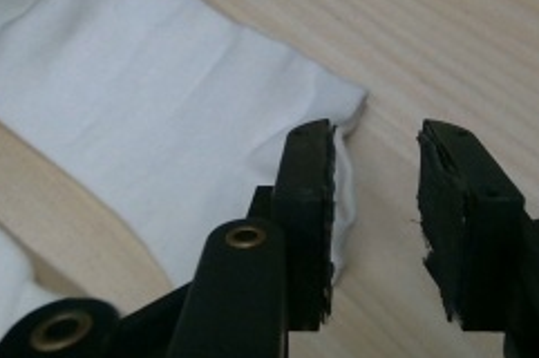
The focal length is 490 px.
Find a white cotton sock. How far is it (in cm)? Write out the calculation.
Location: (155, 97)
Edges: (53, 160), (200, 1)
Size in the image = √((200 - 53)² + (160 - 1)²) = 217 px
Real size ≈ 8.1 cm
Distance from the camera = focal length · real size / size in the image = 490 · 8.1 / 217 = 18.3 cm
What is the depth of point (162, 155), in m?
0.172
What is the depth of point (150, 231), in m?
0.162
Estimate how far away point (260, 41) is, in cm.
18.8
